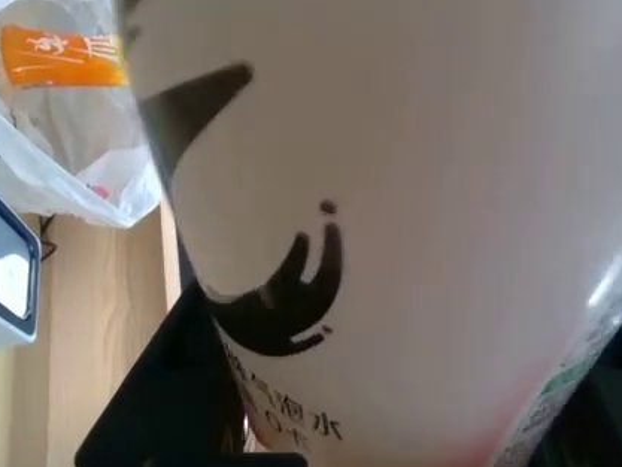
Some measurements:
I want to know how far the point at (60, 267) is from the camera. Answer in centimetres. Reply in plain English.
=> I'd estimate 72.8 centimeters.
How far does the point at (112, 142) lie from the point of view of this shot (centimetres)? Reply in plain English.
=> Its depth is about 65.6 centimeters.
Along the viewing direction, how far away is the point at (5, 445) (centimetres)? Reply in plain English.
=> Estimated at 49.1 centimeters.
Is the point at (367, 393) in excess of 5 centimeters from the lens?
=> yes
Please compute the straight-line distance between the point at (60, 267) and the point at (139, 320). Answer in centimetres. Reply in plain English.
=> Roughly 14.0 centimeters.
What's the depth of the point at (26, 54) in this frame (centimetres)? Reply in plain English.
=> Roughly 54.4 centimeters.
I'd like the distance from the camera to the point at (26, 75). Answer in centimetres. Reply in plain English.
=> The point at (26, 75) sits about 55.4 centimeters away.
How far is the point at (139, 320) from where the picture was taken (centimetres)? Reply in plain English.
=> Roughly 70.6 centimeters from the viewpoint.
